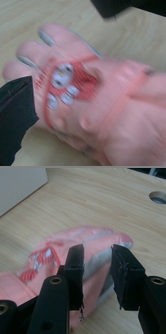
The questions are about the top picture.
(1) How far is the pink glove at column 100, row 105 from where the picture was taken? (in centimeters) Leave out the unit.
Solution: 14.2
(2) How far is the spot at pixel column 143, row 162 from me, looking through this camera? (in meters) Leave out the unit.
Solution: 0.125
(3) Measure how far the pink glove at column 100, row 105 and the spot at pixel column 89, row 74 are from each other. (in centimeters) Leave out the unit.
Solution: 3.2
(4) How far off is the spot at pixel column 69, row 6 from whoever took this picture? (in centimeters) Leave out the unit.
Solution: 41.8
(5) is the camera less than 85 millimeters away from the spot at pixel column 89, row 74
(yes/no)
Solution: no
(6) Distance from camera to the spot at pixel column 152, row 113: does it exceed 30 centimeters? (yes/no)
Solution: no
